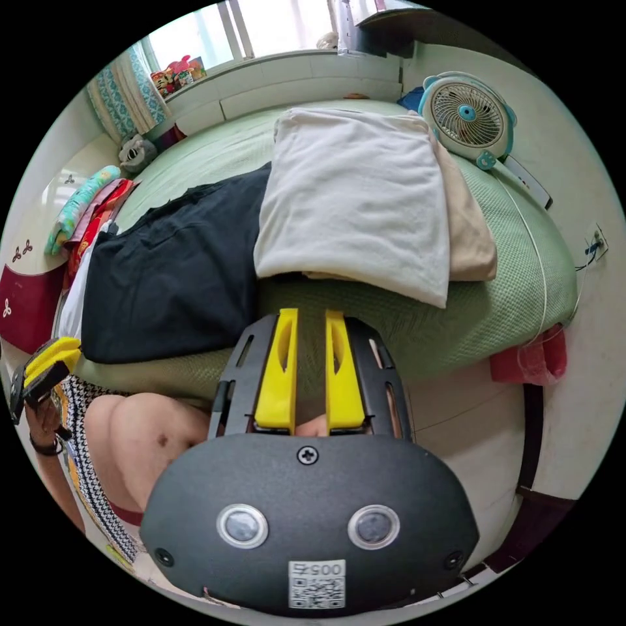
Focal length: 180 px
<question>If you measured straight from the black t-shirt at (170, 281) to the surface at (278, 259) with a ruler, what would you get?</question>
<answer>28.7 centimetres.</answer>
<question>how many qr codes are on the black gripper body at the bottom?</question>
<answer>there's one qr code.</answer>
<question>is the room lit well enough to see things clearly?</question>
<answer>yes, daylight from the window lights the room well enough to see things clearly.</answer>
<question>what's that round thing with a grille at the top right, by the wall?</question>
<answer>it's a small electric fan with blue-green trim.</answer>
